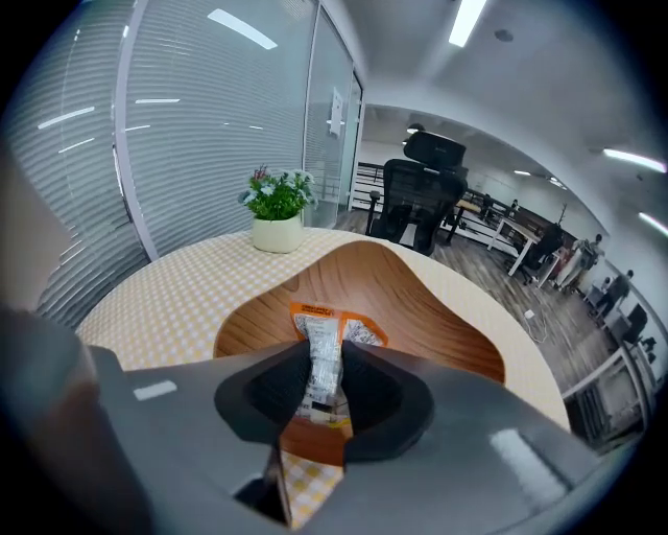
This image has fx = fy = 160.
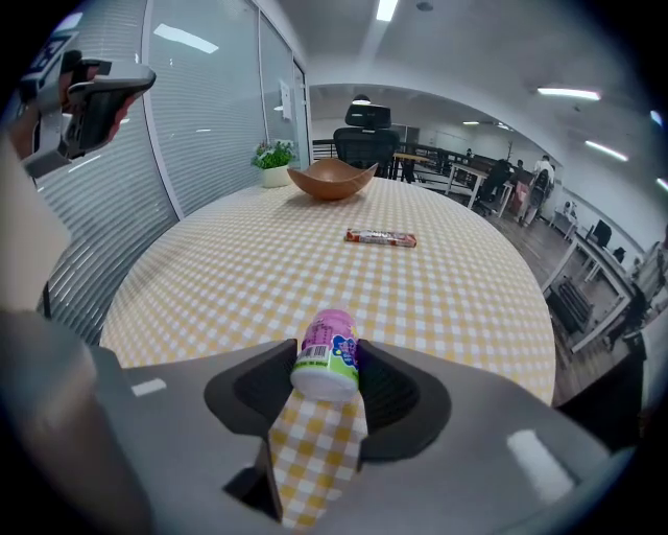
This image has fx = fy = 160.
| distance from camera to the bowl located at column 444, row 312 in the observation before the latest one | 6.6in |
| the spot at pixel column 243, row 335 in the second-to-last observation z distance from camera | 4.7in |
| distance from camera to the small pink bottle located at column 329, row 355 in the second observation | 3.4in |
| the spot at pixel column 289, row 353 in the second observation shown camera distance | 3.5in |
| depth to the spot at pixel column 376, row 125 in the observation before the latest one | 139.0in |
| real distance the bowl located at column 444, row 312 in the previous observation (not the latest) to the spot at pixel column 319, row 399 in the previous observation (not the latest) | 6.7in |
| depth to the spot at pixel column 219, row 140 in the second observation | 25.7in |
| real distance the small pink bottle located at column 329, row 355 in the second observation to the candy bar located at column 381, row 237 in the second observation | 8.2in |
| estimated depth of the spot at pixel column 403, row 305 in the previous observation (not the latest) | 8.2in |
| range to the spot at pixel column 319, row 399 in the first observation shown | 3.3in |
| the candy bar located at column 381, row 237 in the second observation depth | 9.8in |
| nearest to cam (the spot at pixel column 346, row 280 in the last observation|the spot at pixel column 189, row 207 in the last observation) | the spot at pixel column 346, row 280 in the last observation |
